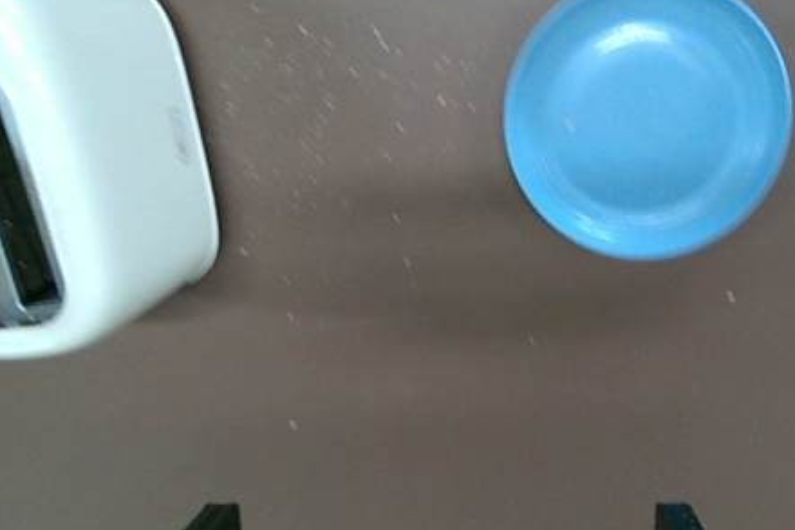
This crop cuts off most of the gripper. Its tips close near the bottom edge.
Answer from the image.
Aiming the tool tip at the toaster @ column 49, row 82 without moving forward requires 22.6 centimetres to the left and 13.3 centimetres up.
